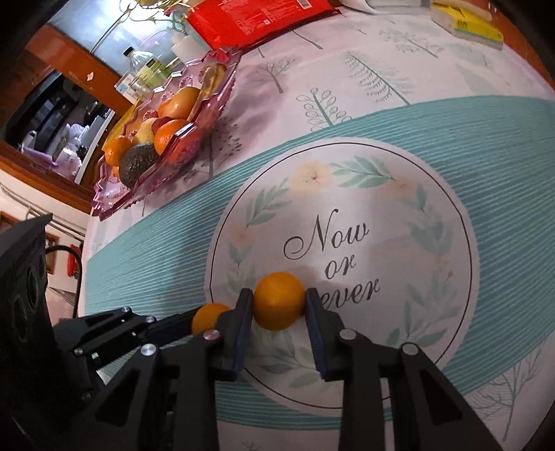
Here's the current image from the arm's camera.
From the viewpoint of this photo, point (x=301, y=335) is 12.5 centimetres away.
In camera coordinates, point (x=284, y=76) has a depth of 21.7 centimetres.
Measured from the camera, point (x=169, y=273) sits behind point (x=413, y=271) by 8.2 centimetres.
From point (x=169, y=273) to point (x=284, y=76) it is 27.3 centimetres.
